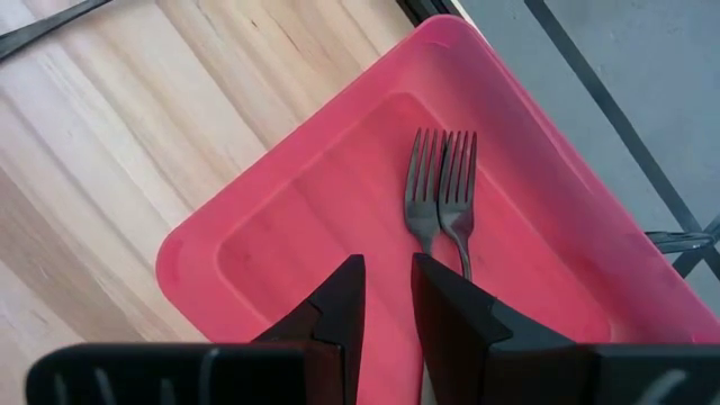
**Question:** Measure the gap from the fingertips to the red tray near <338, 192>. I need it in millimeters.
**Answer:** 120 mm.

